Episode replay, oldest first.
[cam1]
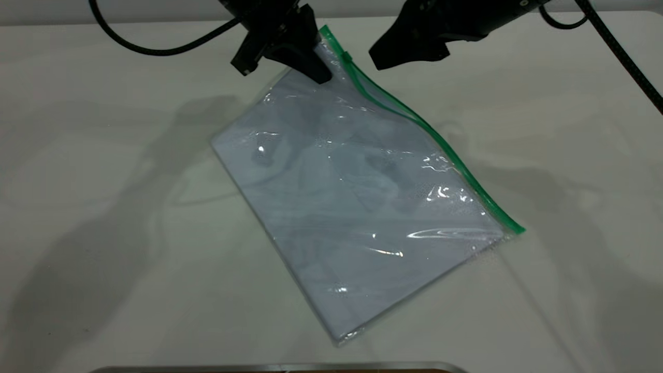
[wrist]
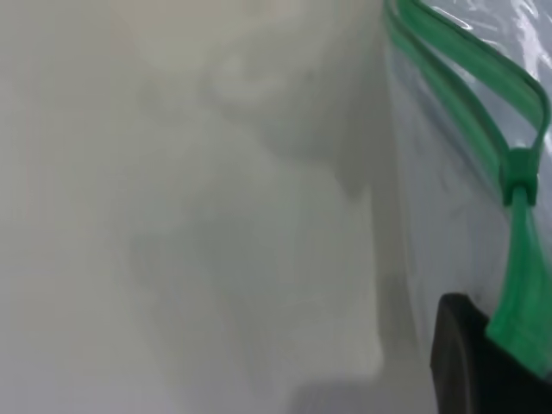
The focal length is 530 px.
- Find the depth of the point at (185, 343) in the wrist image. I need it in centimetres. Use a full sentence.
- The camera sees the point at (185, 343) in the wrist image at a depth of 22 centimetres.
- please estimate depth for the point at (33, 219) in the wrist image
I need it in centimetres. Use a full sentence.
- The distance from the camera to the point at (33, 219) in the wrist image is 24 centimetres.
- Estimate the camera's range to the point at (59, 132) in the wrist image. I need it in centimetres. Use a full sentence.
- The camera sees the point at (59, 132) in the wrist image at a depth of 26 centimetres.
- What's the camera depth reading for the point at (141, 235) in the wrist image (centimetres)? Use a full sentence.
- Seen from the camera, the point at (141, 235) in the wrist image lies at a depth of 23 centimetres.
